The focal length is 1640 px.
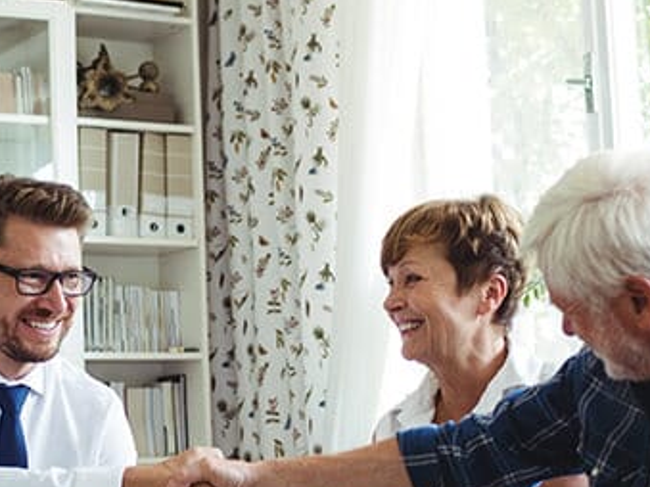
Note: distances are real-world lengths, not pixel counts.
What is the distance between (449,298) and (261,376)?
218cm

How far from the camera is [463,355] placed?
254 cm

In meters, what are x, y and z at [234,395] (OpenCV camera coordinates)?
(-0.27, 0.46, 4.96)

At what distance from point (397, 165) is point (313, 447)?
2.66 feet

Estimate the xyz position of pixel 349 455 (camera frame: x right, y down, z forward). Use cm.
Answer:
(3, 29, 225)

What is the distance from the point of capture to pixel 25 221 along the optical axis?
2537mm

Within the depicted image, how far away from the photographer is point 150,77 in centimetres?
497

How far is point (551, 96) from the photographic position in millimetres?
4104

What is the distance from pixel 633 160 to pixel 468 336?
773mm

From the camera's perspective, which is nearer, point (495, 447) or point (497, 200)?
point (495, 447)

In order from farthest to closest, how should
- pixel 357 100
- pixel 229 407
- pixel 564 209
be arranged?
pixel 229 407 > pixel 357 100 > pixel 564 209

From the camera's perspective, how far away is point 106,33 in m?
5.05

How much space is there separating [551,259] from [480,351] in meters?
0.76

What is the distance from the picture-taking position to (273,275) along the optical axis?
4.66 meters

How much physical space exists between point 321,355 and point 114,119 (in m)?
1.00

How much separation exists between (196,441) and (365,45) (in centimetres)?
135

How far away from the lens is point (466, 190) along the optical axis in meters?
4.31

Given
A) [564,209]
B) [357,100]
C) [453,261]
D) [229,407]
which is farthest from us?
[229,407]

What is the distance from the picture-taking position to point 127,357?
474 centimetres

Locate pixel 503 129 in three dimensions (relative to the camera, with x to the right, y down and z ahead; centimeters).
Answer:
(47, -30, 429)

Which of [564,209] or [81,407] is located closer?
[564,209]

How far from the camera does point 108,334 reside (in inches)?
189
